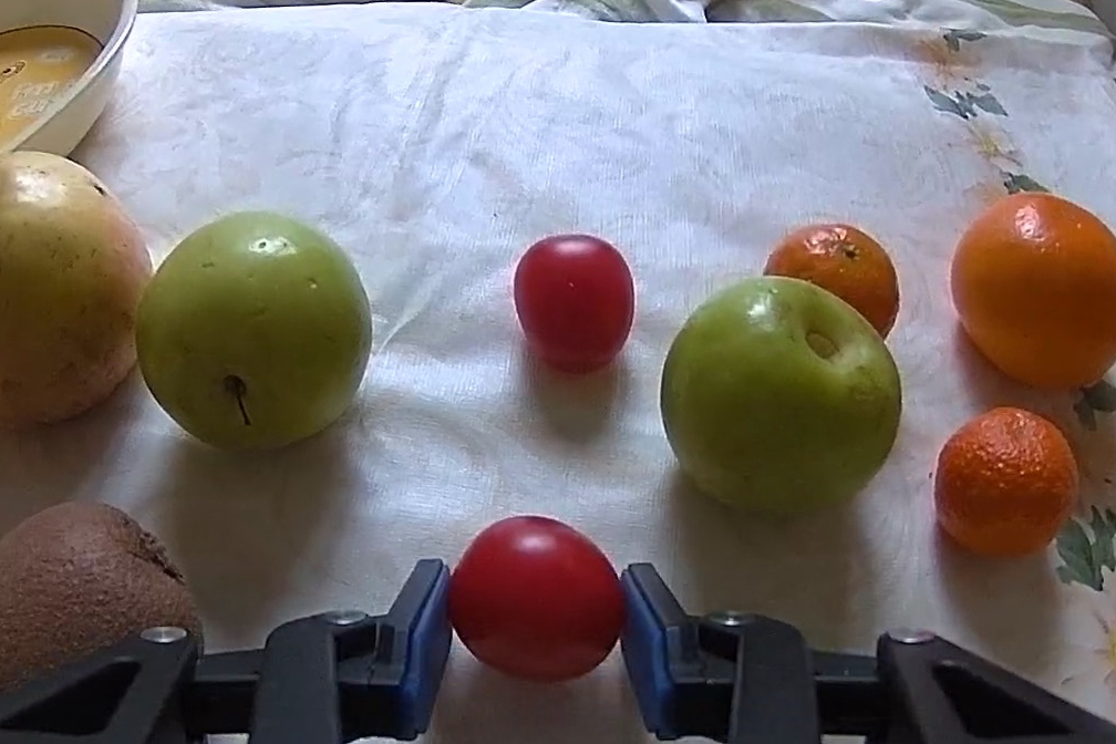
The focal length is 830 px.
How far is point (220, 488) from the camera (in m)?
0.181
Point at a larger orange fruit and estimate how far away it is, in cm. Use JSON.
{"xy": [1039, 272], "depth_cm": 18.2}
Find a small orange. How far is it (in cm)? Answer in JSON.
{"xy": [1008, 472], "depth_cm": 15.7}
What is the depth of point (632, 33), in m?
0.310
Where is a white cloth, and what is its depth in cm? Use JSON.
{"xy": [442, 137], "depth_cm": 25.5}
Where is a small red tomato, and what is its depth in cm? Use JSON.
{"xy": [534, 592], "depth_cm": 12.5}
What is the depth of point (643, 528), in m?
0.178
